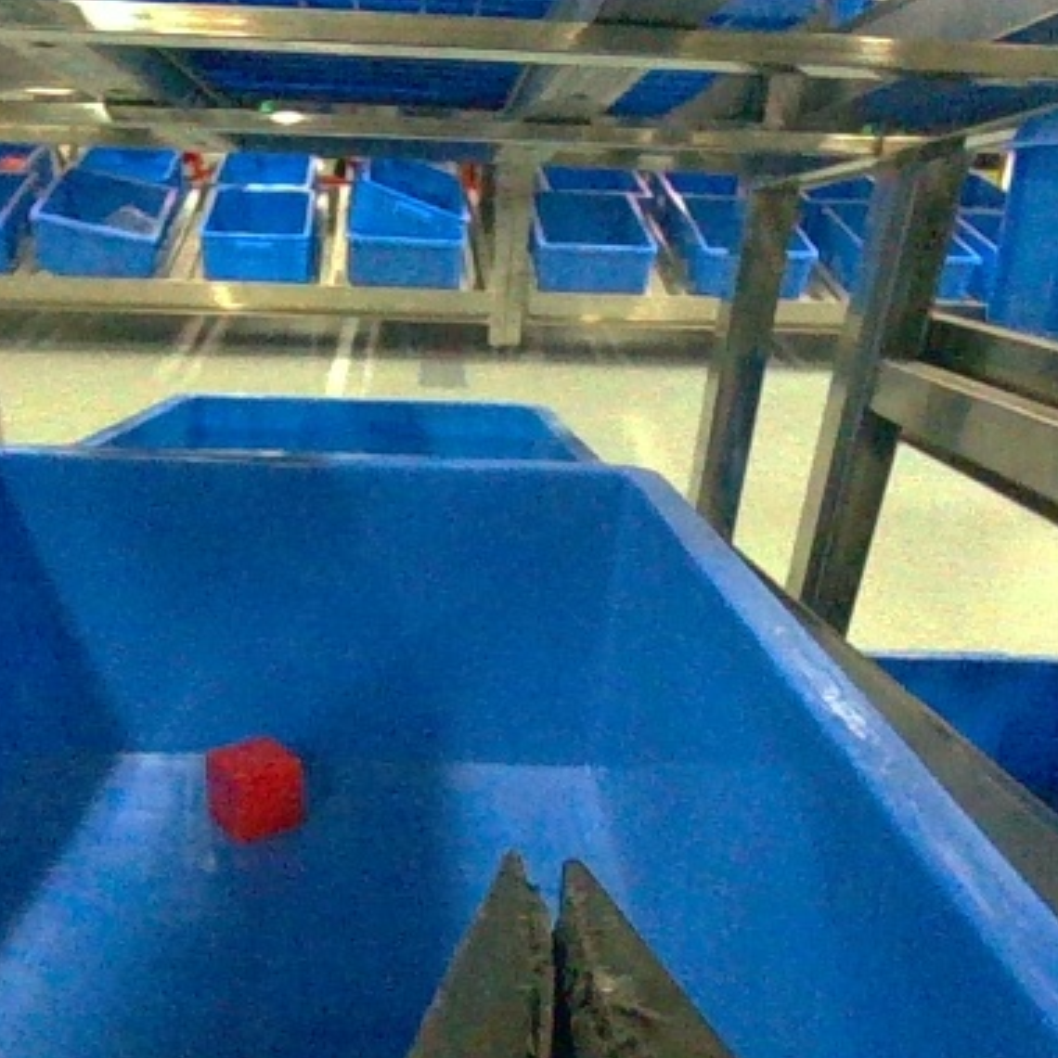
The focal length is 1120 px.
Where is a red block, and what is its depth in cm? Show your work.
Position in the image: (254, 780)
Opposite edges: (250, 742), (262, 836)
Span in the image = sqrt((262 - 250)^2 + (836 - 742)^2) = 95 px
True span ≈ 4.6 cm
Distance = focal length * true span / span in the image = 1120 * 4.6 / 95 = 54.2 cm
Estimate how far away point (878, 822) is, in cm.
24.9
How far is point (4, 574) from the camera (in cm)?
56.9
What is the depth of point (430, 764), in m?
0.617
